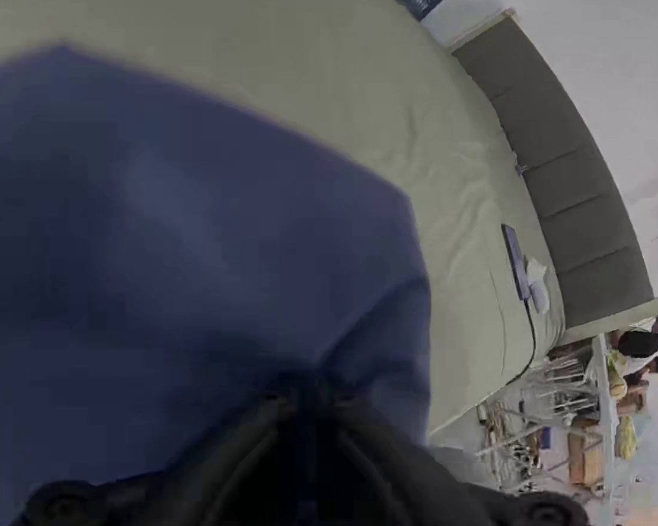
hey which is further back, point x=65, y=8 or point x=353, y=37
Format: JSON -> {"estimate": "point x=353, y=37"}
How distant is point x=200, y=33 from the cloth at x=117, y=260, in cm? A rough figure will do. Format: JSON -> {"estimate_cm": 18}
How far back from the lens is point x=475, y=47, in cm? A rough figure will do. Format: JSON -> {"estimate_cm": 104}
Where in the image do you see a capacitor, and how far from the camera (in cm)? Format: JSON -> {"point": null, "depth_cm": null}
